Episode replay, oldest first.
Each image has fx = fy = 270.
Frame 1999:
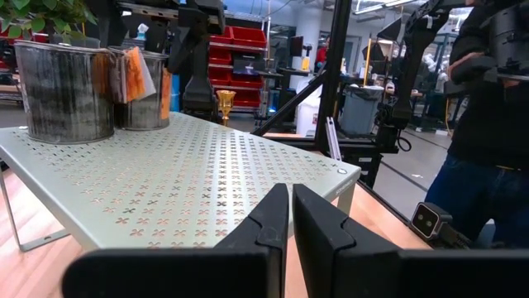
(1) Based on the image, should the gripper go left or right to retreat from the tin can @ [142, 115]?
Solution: Right
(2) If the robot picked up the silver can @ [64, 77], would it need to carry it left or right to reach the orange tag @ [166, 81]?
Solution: Right
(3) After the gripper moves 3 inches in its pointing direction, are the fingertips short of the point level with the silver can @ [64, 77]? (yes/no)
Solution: Yes
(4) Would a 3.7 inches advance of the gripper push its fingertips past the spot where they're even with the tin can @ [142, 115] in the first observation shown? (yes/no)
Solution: No
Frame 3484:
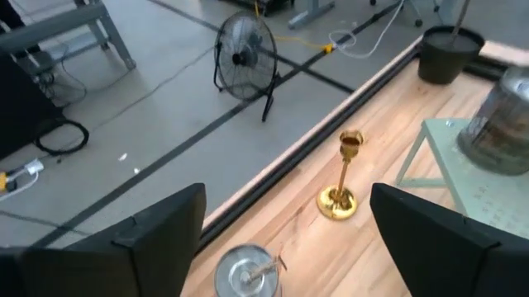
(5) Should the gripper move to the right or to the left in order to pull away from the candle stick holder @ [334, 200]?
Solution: Left
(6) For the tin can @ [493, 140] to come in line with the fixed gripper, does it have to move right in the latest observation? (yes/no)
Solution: No
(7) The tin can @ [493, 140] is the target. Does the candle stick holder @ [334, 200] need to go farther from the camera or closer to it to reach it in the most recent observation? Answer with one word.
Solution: Closer
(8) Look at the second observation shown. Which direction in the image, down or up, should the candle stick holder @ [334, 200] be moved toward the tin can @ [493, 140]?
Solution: Up
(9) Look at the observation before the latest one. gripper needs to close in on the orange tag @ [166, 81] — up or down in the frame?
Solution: Up
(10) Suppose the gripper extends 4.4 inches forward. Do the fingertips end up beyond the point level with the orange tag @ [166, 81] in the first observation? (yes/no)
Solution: No
